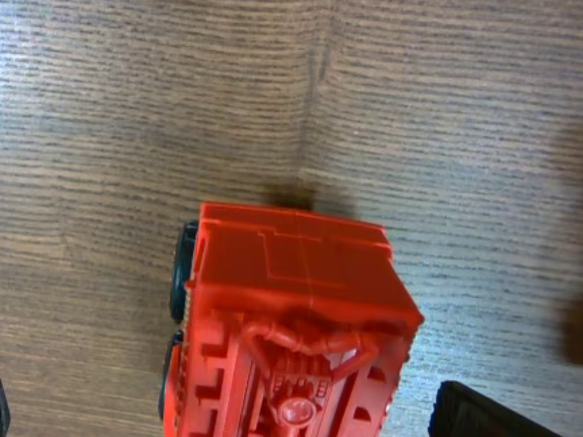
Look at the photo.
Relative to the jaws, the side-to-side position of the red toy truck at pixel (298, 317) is 14 millimetres to the right.
